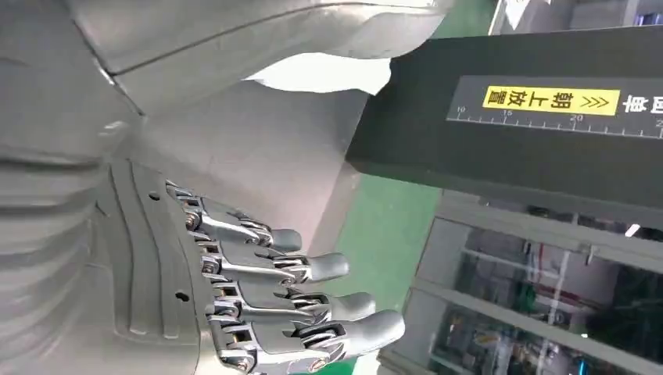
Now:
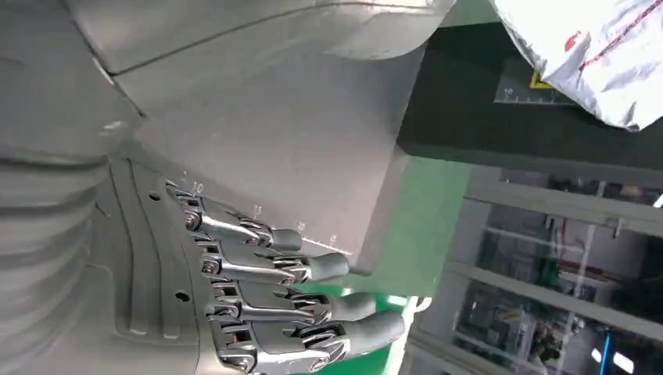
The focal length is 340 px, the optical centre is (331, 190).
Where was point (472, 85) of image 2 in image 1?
[426, 102]
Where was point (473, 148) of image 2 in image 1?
[423, 168]
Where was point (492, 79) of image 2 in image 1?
[446, 96]
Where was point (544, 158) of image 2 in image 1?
[493, 182]
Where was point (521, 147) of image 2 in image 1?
[471, 168]
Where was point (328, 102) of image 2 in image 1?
[259, 110]
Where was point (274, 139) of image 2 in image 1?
[186, 147]
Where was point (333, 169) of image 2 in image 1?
[266, 183]
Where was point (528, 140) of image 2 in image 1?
[479, 161]
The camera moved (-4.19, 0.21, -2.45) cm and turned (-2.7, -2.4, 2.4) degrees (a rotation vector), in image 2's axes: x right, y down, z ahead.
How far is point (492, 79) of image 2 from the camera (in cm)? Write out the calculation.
Same point in image 1: (446, 96)
Lens distortion: small
With the camera's turn undone = (446, 96) rotated by (2.7, 2.4, -2.4) degrees = (459, 72)
Disparity in x = 459 − 492 = -33 px
Pixels from centre = 459 − 331 = 128 px
Depth = (focal length × move right − pixels from centre × move ahead) / disparity = (340 × (-4.19) − 128 × (-2.45)) / (-33) = (-1424.6 − (-313.6)) / (-33) = -1111 / (-33) = 33.7 cm
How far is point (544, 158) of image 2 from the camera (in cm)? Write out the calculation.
Same point in image 1: (493, 182)
Lens distortion: small
With the camera's turn undone = (493, 182) rotated by (2.7, 2.4, -2.4) degrees = (510, 158)
Disparity in x = 510 − 544 = -34 px
Pixels from centre = 510 − 331 = 179 px
Depth = (focal length × move right − pixels from centre × move ahead) / disparity = (340 × (-4.19) − 179 × (-2.45)) / (-34) = (-1424.6 − (-438.55)) / (-34) = -986.05 / (-34) = 29.0 cm
